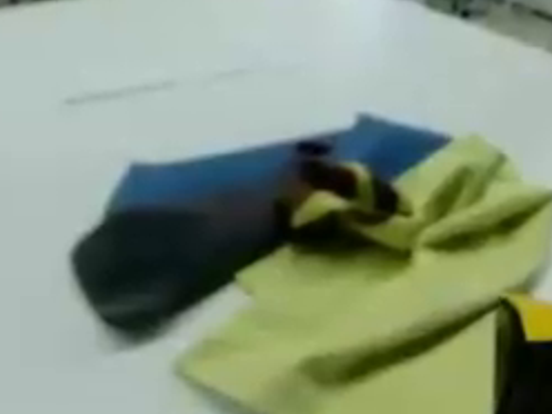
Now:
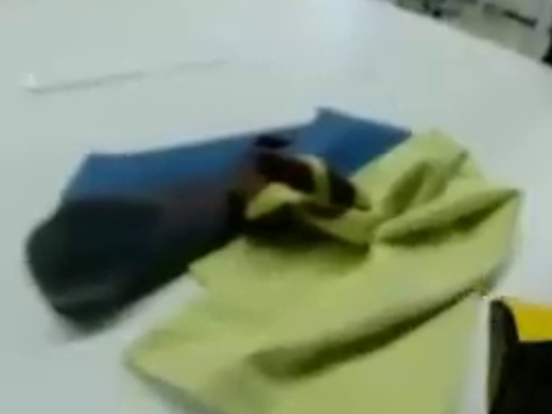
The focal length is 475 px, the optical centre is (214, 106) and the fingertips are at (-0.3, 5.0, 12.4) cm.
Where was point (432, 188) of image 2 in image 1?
[472, 192]
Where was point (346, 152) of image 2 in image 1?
[387, 158]
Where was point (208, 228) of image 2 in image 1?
[254, 236]
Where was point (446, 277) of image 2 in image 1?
[487, 280]
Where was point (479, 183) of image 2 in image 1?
[518, 186]
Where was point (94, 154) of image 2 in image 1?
[136, 164]
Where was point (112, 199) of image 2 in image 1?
[157, 209]
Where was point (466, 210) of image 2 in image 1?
[506, 213]
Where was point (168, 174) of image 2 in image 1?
[212, 183]
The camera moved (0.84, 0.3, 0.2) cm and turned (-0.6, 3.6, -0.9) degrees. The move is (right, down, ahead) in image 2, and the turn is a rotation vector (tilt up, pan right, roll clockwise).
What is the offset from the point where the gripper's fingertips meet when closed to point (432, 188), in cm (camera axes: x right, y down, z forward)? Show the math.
Match in image 1: (472, 192)
Lens distortion: too large to triangulate
Depth by eye: about 29.8 cm
Right of the camera: about 15.0 cm
Down from the camera: about 5.6 cm
Offset = (right, down, depth) - fingertips = (15.0, 5.6, 29.8) - (-0.3, 5.0, 12.4) = (15.3, 0.6, 17.4) cm
Is that point where the fingertips would close? no
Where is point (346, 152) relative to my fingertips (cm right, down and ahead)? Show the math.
Match in image 1: (387, 158)
Lens distortion: small
Corrected for the turn = (387, 158) rotated by (0.6, -3.6, 0.9) degrees = (353, 154)
Disparity in x = 353 - 346 = 7 px, too small to triangulate
Depth by eye: about 33.7 cm
Right of the camera: about 9.6 cm
Down from the camera: about 3.4 cm
Offset = (right, down, depth) - fingertips = (9.6, 3.4, 33.7) - (-0.3, 5.0, 12.4) = (9.9, -1.6, 21.3) cm
Is that point where the fingertips would close? no
